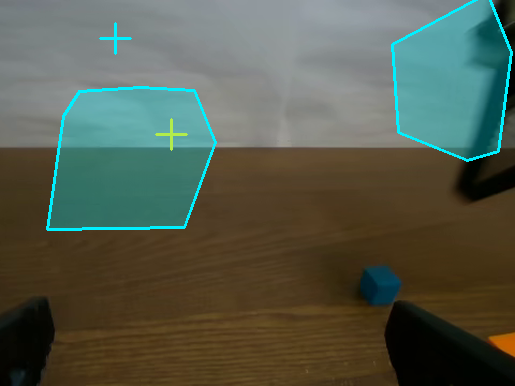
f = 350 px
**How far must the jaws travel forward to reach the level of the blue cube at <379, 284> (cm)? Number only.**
19.8

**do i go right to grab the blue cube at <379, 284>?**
yes

